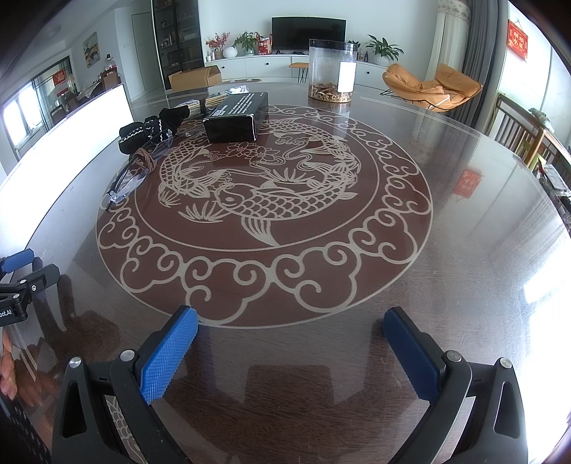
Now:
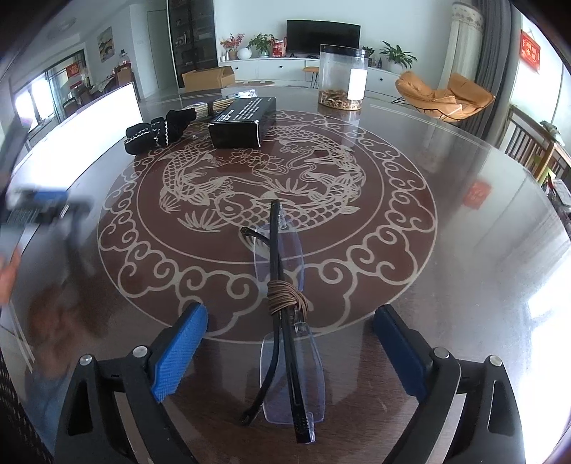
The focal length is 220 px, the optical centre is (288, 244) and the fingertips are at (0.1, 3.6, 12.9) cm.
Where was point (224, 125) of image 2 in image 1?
[220, 119]
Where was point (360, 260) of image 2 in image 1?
[362, 241]
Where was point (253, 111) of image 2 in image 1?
[247, 106]
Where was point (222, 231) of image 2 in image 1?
[224, 220]
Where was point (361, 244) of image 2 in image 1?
[362, 227]
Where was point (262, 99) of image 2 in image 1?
[254, 94]
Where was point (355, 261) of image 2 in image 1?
[357, 243]
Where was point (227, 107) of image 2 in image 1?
[220, 104]
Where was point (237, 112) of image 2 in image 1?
[231, 107]
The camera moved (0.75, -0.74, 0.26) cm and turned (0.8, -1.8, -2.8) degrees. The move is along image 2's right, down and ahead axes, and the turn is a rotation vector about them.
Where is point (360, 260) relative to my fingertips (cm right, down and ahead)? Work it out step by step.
Match in image 1: (362, 241)
Lens distortion: small
Corrected for the turn = (362, 241) rotated by (-0.8, 1.8, 2.8) degrees = (370, 248)
Shift in y = 248 - 260 = -12 px
Pixels from centre = 248 - 244 = 4 px
Depth = (focal length * move down - pixels from centre * move ahead) / shift = (220 * (-0.74) - 4 * 0.26) / (-12) = (-162.8 - 1.04) / (-12) = -163.84 / (-12) = 13.7 cm
Right of the camera: about 4.7 cm
Down from the camera: about 1.0 cm
Offset = (right, down, depth) - fingertips = (4.7, 1.0, 13.7) - (0.1, 3.6, 12.9) = (4.6, -2.6, 0.8) cm
Would closing now pinch that exact spot? no
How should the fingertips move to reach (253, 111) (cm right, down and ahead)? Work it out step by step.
Match in image 1: (247, 106)
Lens distortion: too large to triangulate
Depth: about 22.0 cm
Right of the camera: about -4.1 cm
Down from the camera: about -15.5 cm
Offset = (right, down, depth) - fingertips = (-4.1, -15.5, 22.0) - (0.1, 3.6, 12.9) = (-4.2, -19.1, 9.1) cm
Would closing now pinch that exact spot? no
